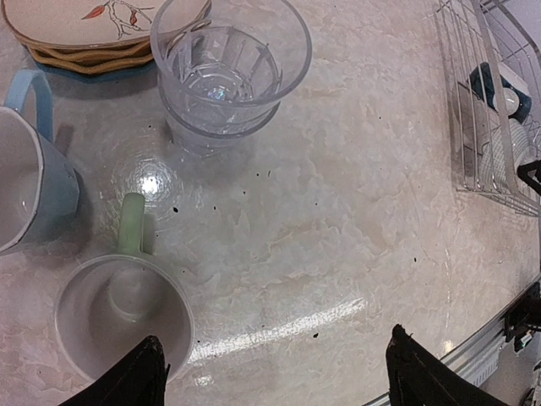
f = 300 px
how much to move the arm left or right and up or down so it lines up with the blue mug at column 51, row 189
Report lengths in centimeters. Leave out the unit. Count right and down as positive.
[-12.1, -3.5]
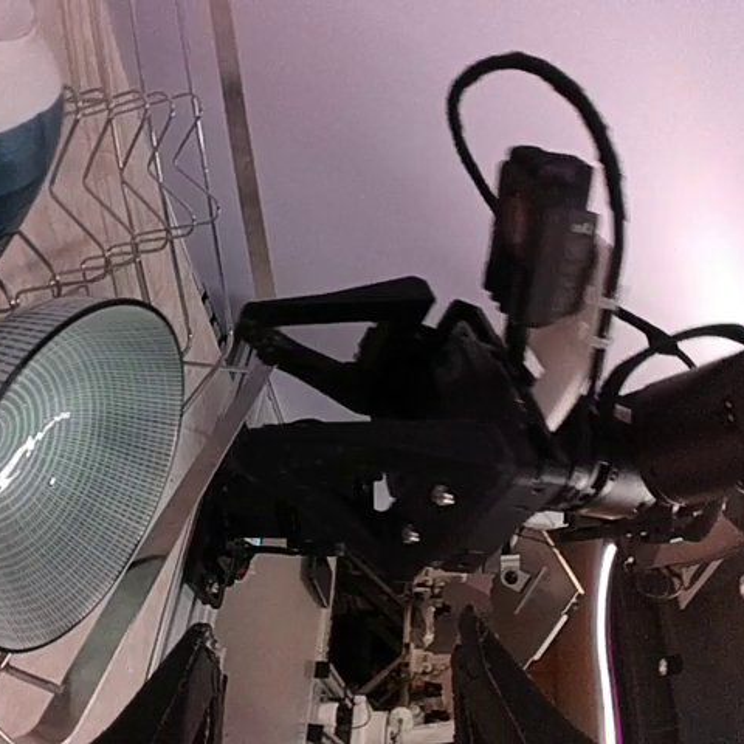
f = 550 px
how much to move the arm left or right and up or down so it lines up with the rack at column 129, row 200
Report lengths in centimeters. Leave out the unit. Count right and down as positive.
[-15.1, -3.6]
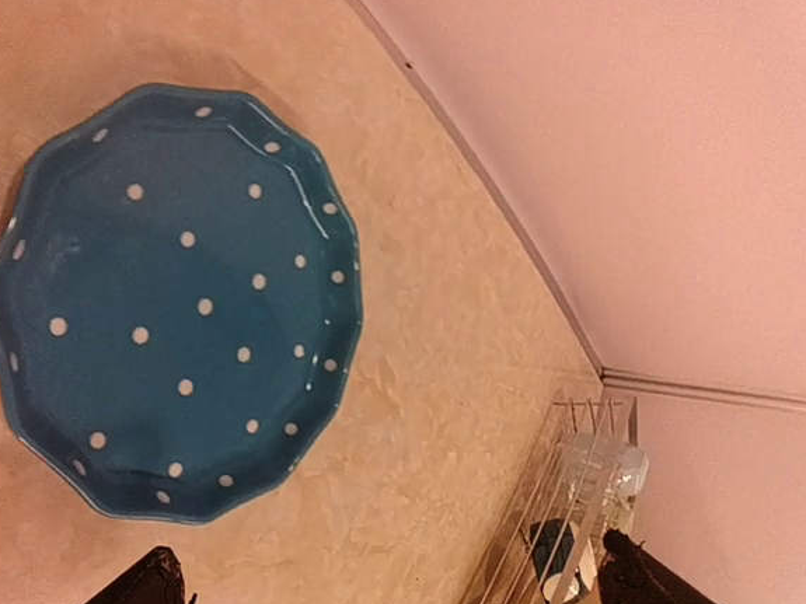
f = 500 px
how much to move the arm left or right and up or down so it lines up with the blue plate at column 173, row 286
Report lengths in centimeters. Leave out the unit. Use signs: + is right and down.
[-9.3, -1.5]
